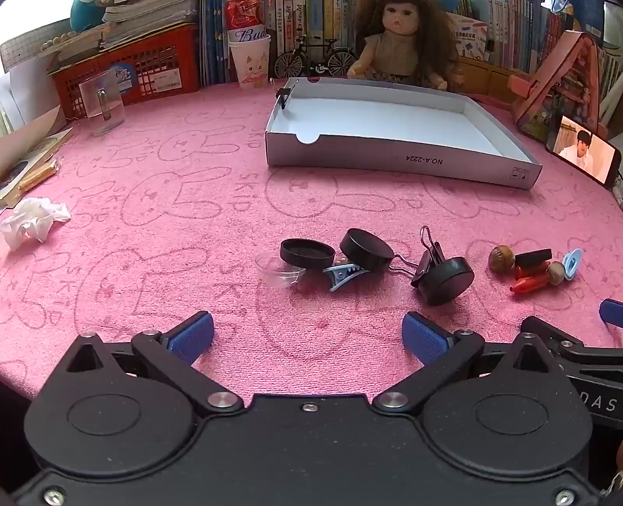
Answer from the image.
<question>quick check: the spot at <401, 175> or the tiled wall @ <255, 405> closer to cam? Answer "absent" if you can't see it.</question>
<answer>absent</answer>
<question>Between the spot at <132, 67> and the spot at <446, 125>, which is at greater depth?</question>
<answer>The spot at <132, 67> sits farther back.</answer>
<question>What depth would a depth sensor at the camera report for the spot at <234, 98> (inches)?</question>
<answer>Roughly 17.3 inches from the viewpoint.</answer>
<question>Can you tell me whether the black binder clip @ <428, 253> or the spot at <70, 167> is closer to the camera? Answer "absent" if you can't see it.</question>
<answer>The black binder clip @ <428, 253>, I think.</answer>
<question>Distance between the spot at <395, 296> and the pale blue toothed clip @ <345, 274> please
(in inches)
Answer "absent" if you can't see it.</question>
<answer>Around 1.4 inches, point to point.</answer>
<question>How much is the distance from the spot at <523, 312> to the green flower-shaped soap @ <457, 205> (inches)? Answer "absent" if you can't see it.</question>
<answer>absent</answer>
